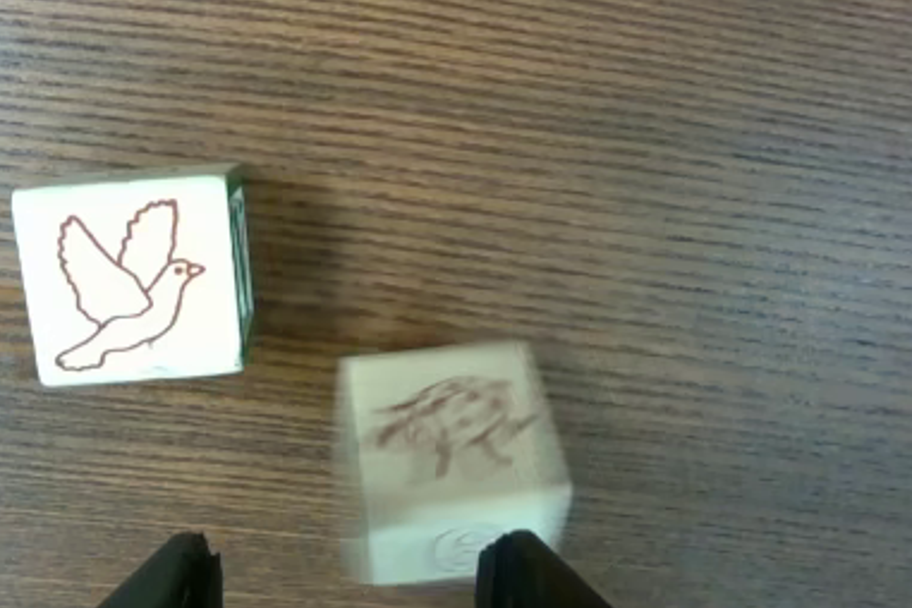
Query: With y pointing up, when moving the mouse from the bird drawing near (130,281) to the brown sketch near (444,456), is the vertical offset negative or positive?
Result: negative
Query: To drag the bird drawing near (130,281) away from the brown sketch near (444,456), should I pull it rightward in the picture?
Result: no
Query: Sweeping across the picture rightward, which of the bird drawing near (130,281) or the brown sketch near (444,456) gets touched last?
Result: the brown sketch
